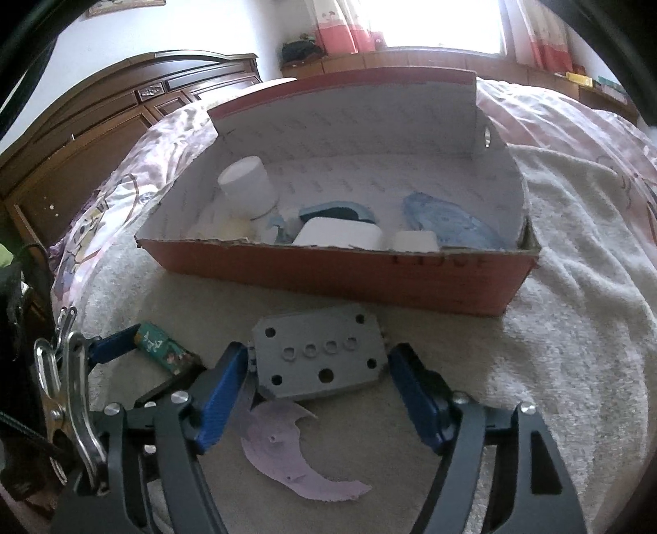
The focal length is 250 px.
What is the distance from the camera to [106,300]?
21.0cm

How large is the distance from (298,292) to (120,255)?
10.45 inches

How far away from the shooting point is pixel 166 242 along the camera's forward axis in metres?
0.153

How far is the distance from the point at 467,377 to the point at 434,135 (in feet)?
0.653

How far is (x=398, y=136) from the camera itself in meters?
0.198

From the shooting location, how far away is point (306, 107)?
198mm

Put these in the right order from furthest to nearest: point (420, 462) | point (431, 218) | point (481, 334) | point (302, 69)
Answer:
point (302, 69)
point (431, 218)
point (481, 334)
point (420, 462)

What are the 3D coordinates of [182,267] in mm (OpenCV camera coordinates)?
(-112, -11, 185)

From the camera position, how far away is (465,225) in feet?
0.423

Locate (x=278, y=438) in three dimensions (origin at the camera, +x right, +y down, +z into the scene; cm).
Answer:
(-2.0, 7.9, 10.7)

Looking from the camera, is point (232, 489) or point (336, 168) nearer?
point (232, 489)

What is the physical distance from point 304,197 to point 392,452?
0.195 metres

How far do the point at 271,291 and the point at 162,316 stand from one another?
105 mm

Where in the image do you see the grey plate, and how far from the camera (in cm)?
(318, 356), 11.2 cm

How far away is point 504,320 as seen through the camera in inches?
4.24

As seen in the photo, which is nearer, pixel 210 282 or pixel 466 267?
pixel 466 267

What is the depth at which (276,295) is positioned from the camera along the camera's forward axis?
0.519 feet

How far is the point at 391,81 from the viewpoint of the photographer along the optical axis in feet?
0.497
